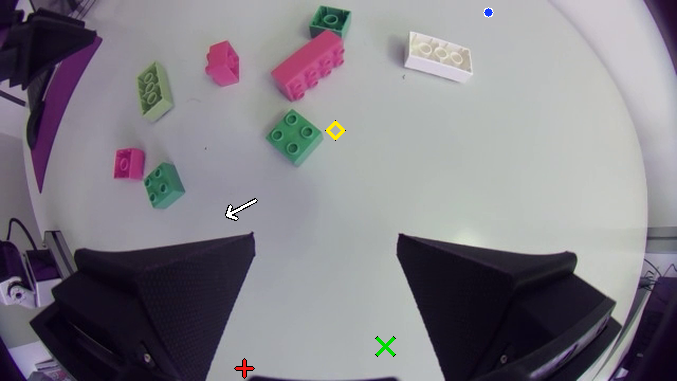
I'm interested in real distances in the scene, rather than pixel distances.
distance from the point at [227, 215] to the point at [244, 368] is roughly 158mm
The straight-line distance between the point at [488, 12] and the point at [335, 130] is 278mm.
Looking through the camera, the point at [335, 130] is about 197mm away.
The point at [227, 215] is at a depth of 191mm.
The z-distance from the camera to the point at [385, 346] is 172mm.
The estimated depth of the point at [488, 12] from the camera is 212mm.
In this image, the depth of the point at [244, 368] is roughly 172mm.
